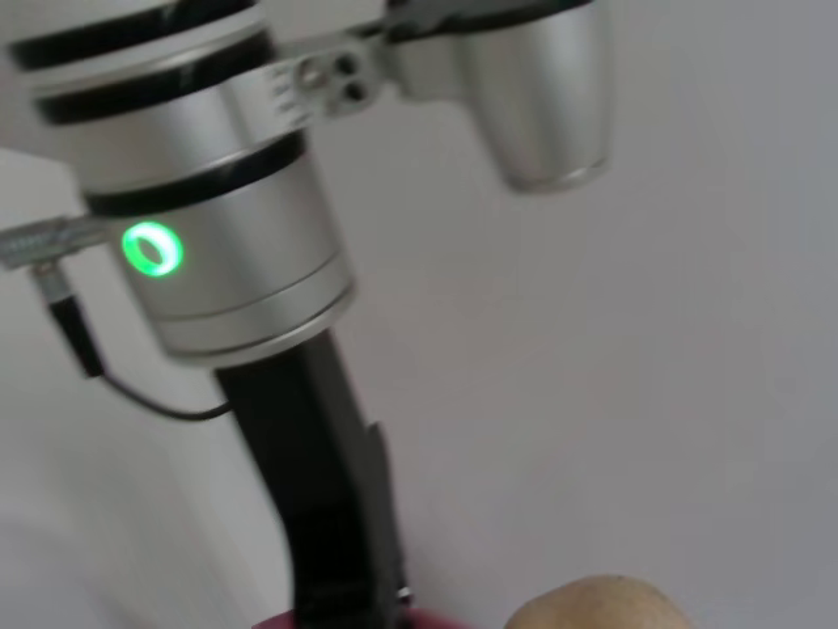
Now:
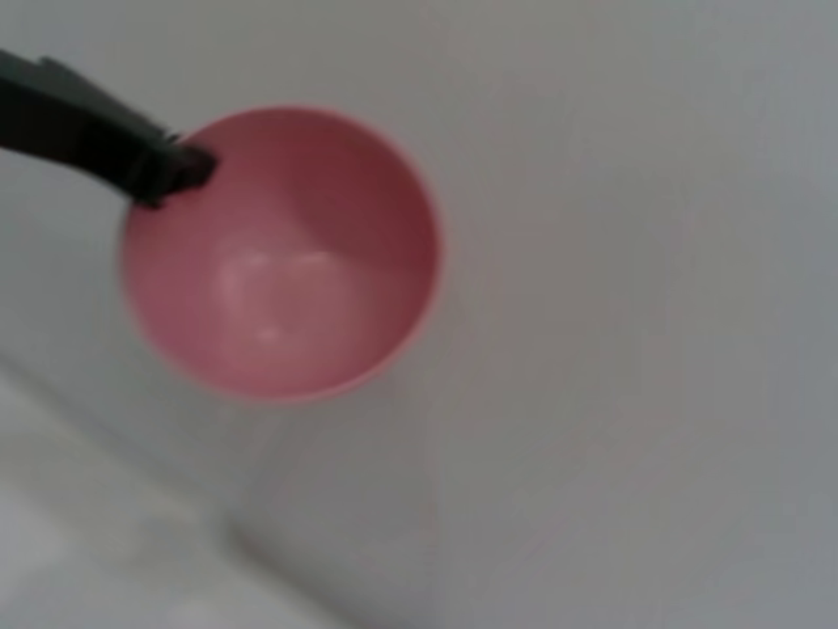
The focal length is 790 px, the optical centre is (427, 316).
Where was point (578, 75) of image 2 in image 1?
out of view
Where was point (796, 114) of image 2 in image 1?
out of view
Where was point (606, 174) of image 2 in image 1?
out of view
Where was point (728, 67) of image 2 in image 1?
out of view
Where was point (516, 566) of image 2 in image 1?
out of view
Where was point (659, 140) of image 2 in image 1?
out of view
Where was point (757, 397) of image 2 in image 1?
out of view
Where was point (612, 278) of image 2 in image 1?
out of view
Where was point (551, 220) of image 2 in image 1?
out of view
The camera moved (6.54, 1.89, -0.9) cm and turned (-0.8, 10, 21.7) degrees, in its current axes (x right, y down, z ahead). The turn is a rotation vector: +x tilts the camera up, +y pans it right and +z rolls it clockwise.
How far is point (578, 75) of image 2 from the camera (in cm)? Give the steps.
Match in image 1: out of view, so can't triangulate
Depth ~ 41.4 cm
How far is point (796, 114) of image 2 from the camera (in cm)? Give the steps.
Match in image 1: out of view, so can't triangulate
Depth ~ 38.1 cm
